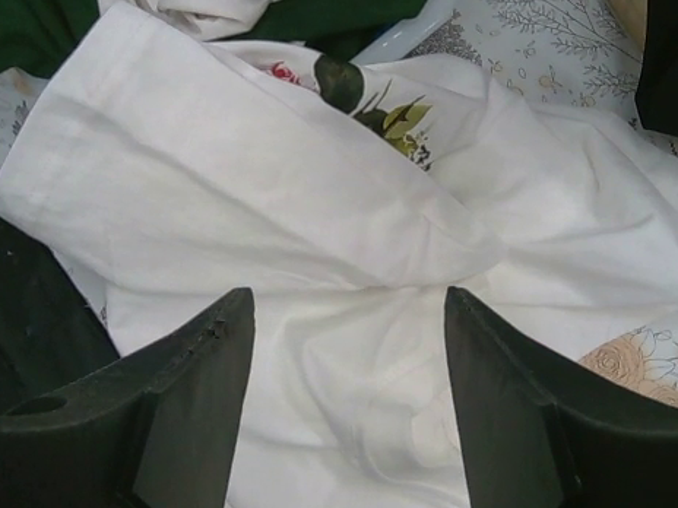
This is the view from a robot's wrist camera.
Am I right that the white t-shirt at (252,193) is closer to the camera than the surface at (91,424), or not?
No.
What distance is there between the white t-shirt at (252,193) and the surface at (91,424) in millimeters?
Approx. 206 mm.
I need to know: is the surface at (253,419) nearer the camera than the surface at (461,190) is?
Yes.
depth of the surface at (50,335)
[millimeters]
Approx. 394 mm.
Determine the distance from the surface at (461,216) to the surface at (461,190). [millimeters]
Approx. 33 mm.
Given 600 mm, is the surface at (461,216) nearer the camera than that?
Yes.
